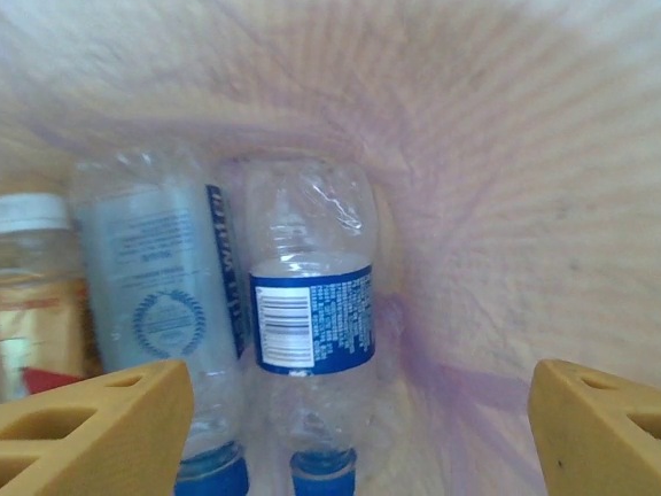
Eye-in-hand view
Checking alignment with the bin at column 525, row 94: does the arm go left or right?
right
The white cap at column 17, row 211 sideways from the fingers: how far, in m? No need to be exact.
left 0.15
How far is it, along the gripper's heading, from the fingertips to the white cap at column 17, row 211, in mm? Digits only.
99
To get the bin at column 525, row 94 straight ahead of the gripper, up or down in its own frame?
up
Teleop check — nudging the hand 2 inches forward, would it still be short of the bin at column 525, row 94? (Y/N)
N.
